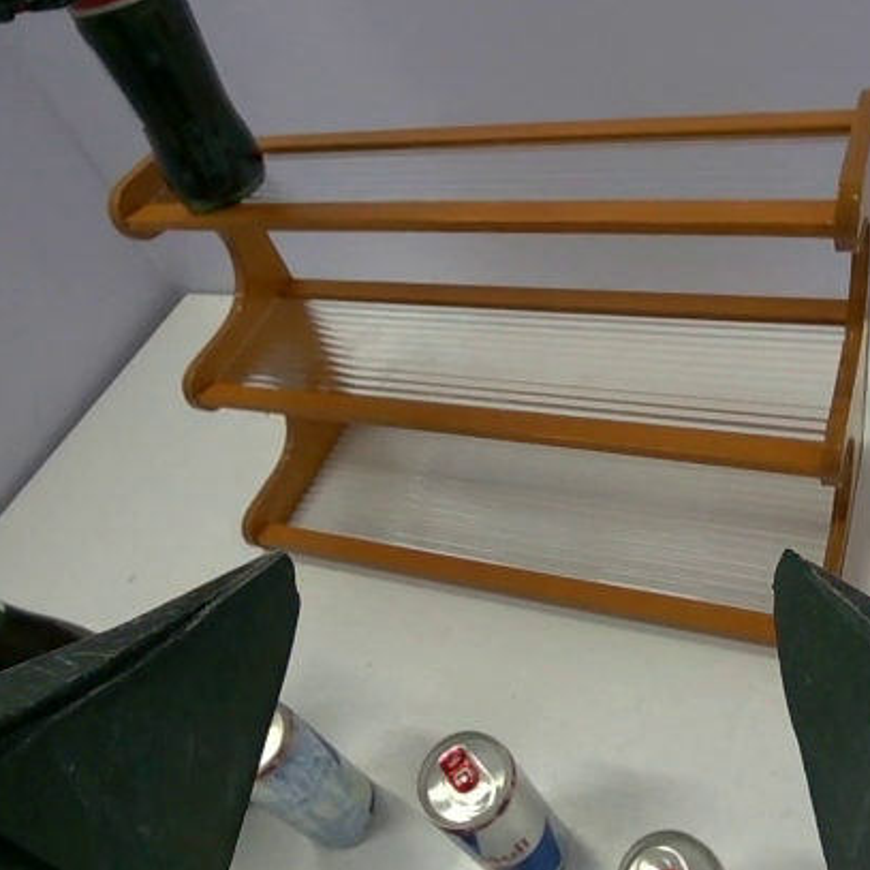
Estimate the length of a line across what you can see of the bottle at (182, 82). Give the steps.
Physical size ≈ 5.5 cm
Opposite edges: (136, 110), (213, 65)
Size in the image = √((213 - 136)² + (110 - 65)²) = 89 px
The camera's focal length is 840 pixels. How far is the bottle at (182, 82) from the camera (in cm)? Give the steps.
Depth = focal length × physical size / size in the image = 840 × 5.5 / 89 = 51.9 cm
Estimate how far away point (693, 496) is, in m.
0.674
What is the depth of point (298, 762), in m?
0.483
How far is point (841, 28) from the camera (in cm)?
58.1
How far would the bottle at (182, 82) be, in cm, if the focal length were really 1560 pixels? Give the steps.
Depth = focal length × physical size / size in the image = 1560 × 5.5 / 89 = 96.4 cm
